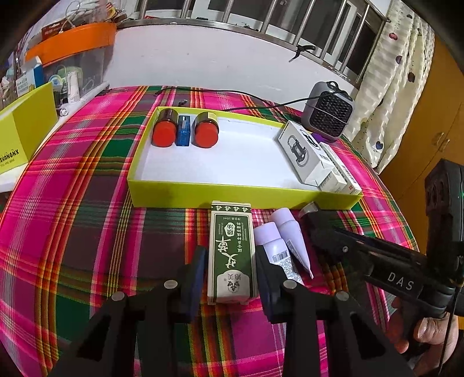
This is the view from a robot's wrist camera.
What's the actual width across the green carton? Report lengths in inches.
1.2 inches
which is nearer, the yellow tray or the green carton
the green carton
